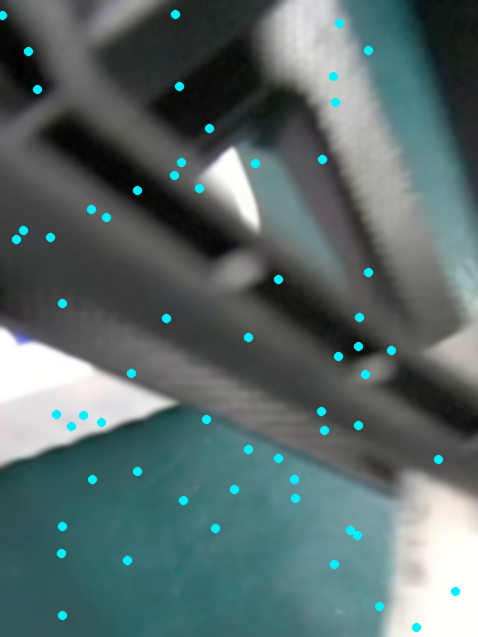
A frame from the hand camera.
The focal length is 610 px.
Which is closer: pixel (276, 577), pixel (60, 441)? Pixel (276, 577).
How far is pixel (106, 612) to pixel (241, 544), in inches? About 2.2 inches.
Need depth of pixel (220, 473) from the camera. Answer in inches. About 9.8 inches.
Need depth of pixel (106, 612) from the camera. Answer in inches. About 8.9 inches.
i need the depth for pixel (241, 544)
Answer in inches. About 9.1 inches.
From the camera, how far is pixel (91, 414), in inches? About 9.6 inches.
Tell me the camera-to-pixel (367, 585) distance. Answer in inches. About 8.4 inches.
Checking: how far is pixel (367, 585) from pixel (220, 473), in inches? About 2.9 inches.
